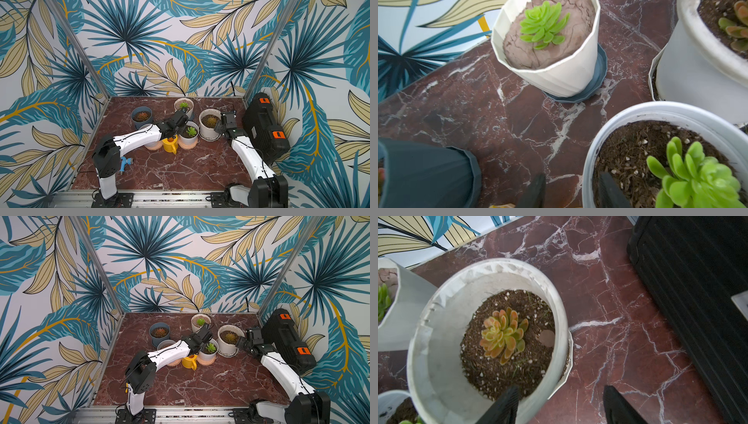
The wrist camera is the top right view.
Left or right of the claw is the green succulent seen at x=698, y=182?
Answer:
right
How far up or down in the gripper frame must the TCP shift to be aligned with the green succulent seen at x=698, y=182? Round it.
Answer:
down by 0.01m
